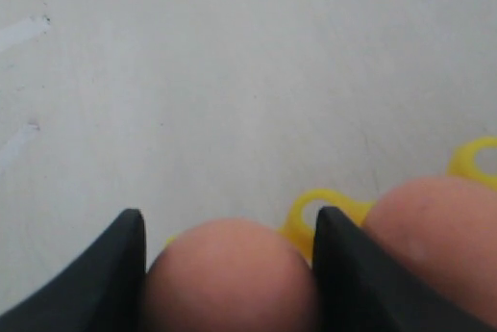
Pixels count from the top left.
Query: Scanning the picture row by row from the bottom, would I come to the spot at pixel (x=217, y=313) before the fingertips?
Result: yes
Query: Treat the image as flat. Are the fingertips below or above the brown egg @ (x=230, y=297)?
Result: above
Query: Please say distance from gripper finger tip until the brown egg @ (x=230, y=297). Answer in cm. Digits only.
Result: 3.1
